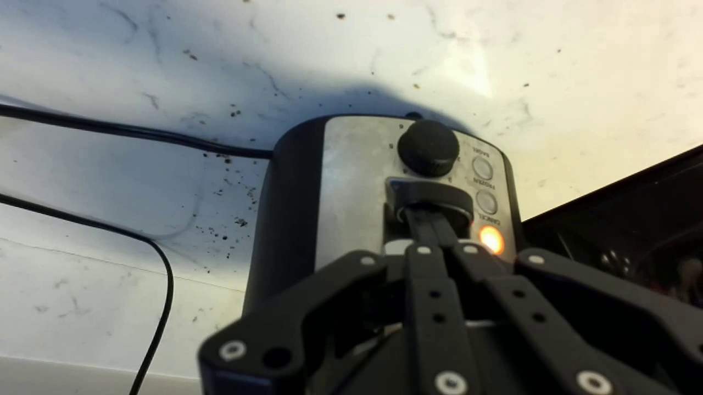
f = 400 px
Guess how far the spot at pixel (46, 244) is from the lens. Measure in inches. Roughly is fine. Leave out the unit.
17
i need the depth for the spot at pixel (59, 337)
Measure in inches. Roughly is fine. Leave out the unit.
16
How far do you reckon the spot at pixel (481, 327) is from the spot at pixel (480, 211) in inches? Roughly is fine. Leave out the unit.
5
